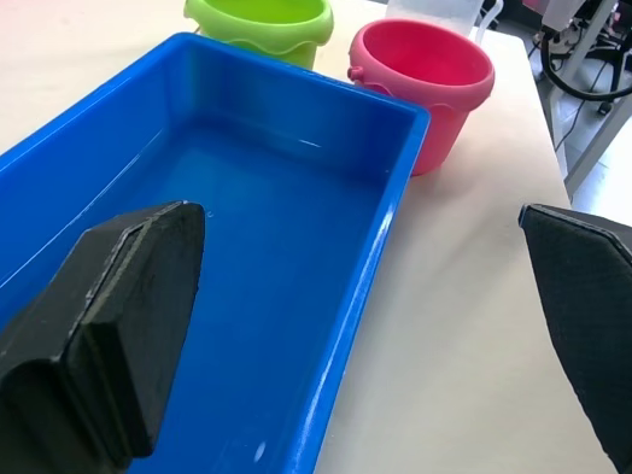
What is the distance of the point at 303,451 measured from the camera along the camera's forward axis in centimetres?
11.8

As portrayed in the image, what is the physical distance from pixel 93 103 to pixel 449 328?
0.754ft

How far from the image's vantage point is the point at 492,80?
0.325 metres

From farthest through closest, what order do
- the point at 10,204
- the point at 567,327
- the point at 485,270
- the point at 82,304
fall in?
the point at 485,270
the point at 10,204
the point at 567,327
the point at 82,304

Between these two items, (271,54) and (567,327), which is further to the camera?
(271,54)

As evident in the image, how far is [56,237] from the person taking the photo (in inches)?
9.93

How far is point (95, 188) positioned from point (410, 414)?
214 millimetres

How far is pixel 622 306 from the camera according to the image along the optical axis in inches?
2.57

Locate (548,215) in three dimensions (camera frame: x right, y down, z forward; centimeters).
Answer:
(4.5, -0.4, 9.0)

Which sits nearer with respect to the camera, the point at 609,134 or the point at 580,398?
the point at 580,398

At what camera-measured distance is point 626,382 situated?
65mm

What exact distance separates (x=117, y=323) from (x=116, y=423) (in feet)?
0.055

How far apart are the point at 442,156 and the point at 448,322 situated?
0.471ft

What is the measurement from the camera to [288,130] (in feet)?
1.122

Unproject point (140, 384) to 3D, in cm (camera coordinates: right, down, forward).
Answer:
(-2.4, 2.0, 6.5)

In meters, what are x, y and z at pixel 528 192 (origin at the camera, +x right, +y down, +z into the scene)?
(0.177, -0.037, 0.387)

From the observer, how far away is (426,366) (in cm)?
24.6

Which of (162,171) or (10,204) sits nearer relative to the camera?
(10,204)

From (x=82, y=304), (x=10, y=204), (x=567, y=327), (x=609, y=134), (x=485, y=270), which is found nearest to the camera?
(x=82, y=304)

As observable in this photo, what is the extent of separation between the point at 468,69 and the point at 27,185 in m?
0.307

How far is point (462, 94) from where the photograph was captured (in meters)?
0.310

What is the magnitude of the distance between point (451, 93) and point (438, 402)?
194mm

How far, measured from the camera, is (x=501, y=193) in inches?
14.94
